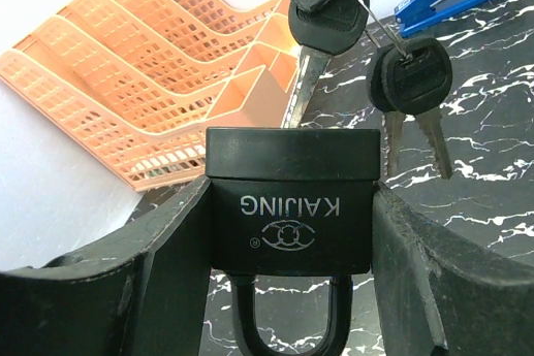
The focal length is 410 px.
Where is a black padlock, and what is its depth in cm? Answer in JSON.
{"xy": [294, 188], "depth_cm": 12.3}
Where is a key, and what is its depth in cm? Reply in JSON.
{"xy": [415, 77], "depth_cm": 15.3}
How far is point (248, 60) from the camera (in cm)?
56.1
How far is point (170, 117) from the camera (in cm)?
62.8
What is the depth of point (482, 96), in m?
0.380
